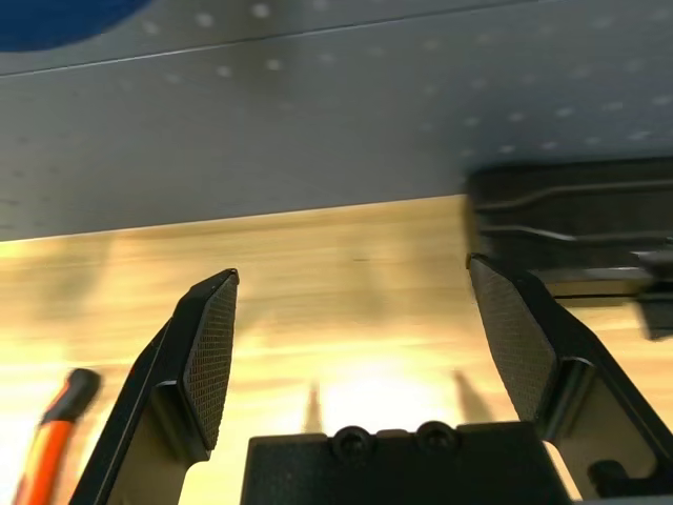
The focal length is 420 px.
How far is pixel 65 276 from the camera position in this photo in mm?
282

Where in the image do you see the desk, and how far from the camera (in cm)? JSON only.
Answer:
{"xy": [347, 317], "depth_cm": 25.1}

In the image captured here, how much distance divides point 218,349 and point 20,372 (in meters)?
0.23

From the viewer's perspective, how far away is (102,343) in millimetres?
258

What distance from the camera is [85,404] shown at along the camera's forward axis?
9.23 inches

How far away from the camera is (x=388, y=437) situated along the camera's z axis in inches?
2.53

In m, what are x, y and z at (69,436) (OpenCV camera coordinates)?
(-0.145, 0.102, 0.227)

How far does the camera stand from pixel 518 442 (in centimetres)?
6.3

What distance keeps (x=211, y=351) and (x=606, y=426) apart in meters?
0.08

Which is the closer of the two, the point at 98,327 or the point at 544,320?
the point at 544,320

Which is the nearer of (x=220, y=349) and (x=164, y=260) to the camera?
(x=220, y=349)

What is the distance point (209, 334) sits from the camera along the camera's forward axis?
0.10 meters

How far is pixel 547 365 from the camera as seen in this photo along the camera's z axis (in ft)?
0.27

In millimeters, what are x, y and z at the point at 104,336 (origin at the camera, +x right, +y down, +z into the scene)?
(-144, 53, 260)

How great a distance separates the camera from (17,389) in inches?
9.72

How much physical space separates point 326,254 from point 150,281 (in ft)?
0.39

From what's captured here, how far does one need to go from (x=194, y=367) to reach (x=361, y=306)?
174 millimetres

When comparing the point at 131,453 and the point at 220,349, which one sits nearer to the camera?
the point at 131,453
